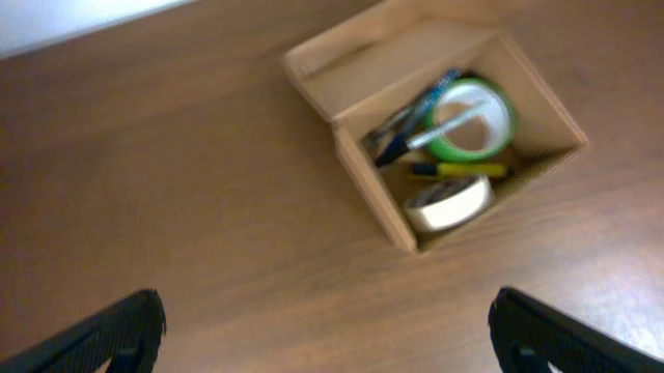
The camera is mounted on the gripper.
How far do you reckon the surface at column 610, row 244 is from the surface at column 98, row 182 in mm?
They're about 633 millimeters apart.

How much distance separates the camera from the surface at column 358, row 347 in mm?
385 millimeters from the camera.

depth from camera for the surface at column 221, row 201
Report lengths in mm.
Looks like 417 millimeters.

how far away is the surface at column 604, row 221 from the camera in this shot
Report lengths in mm.
Approximately 396 millimeters.

How far is the surface at column 610, row 244 from where the picture was taken in mm?
It's roughly 392 millimeters from the lens.

Distance of the surface at column 403, row 306 from the lens in mm?
It's about 390 millimeters away.

How much distance separates the camera from the surface at column 98, row 182 in mm?
Approximately 428 millimeters.

